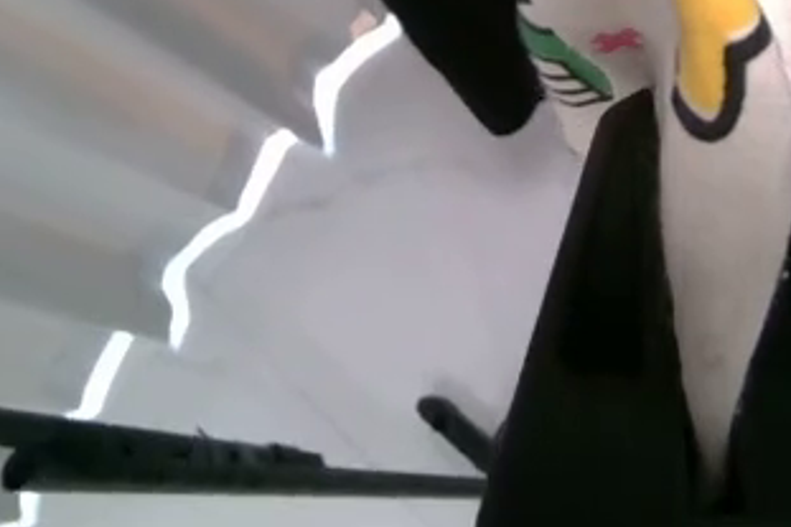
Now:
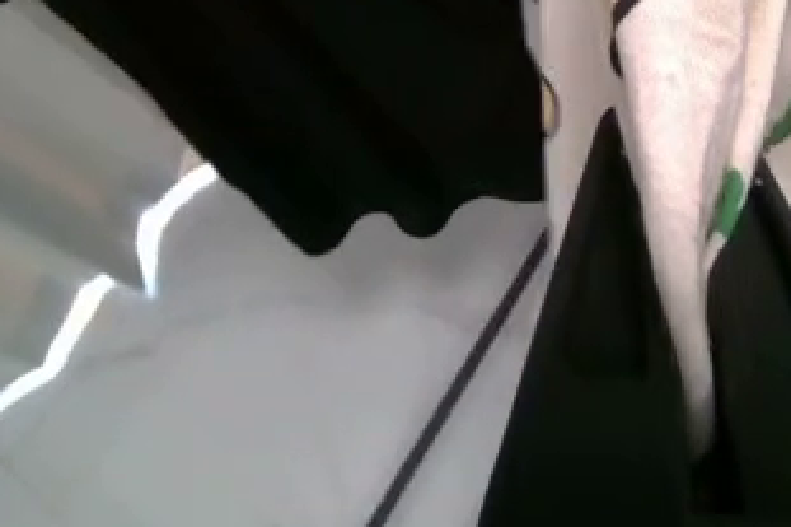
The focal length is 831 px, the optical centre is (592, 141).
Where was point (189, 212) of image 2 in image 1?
[364, 73]
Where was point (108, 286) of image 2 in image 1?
[290, 141]
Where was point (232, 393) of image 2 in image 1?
[404, 248]
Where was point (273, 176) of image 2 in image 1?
[469, 53]
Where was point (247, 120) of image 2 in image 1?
out of view
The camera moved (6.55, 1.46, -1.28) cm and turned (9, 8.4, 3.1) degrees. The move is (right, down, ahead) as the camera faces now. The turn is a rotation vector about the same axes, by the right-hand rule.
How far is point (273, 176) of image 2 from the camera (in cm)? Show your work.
Same point in image 1: (469, 53)
Lens distortion: small
With the camera's turn undone = (469, 53) rotated by (-9, -8.4, -3.1) degrees = (340, 194)
Shift in x = 340 - 273 = 67 px
Pixels from centre = 340 - 592 = -252 px
Depth = (focal length * move right - pixels from centre * move ahead) / shift = (831 * 6.55 - (-252) * (-1.28)) / 67 = (5443.05 - 322.56) / 67 = 5120.49 / 67 = 76.4 cm
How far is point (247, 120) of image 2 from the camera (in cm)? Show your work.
Same point in image 1: out of view, so can't triangulate
Estimated depth: about 68.7 cm
